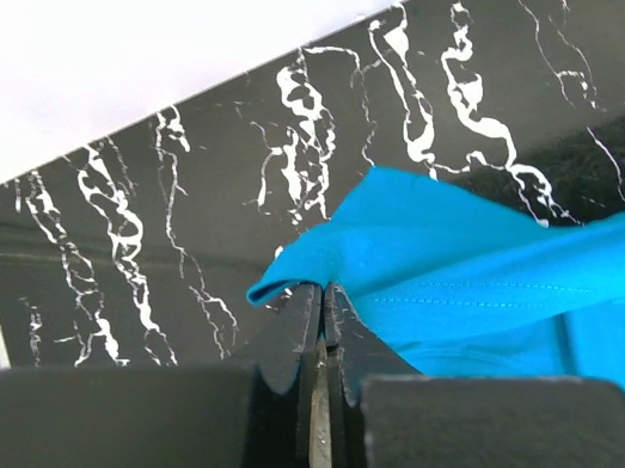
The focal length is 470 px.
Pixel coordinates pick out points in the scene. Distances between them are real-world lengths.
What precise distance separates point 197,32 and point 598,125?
9.94 inches

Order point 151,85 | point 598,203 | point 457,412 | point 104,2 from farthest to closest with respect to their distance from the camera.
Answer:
1. point 151,85
2. point 598,203
3. point 104,2
4. point 457,412

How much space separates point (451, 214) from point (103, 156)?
25.4 cm

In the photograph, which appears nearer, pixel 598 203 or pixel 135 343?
pixel 598 203

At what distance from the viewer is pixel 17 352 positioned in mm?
348

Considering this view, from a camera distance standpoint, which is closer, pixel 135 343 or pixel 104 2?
pixel 104 2

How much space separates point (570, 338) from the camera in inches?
10.61

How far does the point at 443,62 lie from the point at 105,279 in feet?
0.92

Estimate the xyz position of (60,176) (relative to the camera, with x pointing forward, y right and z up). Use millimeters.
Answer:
(357, -190, 44)

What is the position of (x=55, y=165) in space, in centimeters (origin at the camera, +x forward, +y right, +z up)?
(35.8, -19.4, 5.2)

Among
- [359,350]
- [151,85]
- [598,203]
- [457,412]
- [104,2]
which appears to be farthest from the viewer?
[151,85]

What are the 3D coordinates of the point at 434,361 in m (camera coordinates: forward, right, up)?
(0.278, 0.074, -0.077)

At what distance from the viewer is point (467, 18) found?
0.31 metres

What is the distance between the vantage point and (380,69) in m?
0.32

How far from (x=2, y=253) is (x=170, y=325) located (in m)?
0.15

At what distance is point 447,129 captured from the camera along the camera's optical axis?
303 mm

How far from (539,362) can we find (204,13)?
28.2cm

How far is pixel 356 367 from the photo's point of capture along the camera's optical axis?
0.08 metres

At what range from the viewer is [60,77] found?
27.2 cm

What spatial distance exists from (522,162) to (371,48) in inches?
5.03

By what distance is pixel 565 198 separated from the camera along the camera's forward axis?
28.4 cm

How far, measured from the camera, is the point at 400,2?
31.8 cm

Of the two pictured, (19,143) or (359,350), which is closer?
(359,350)
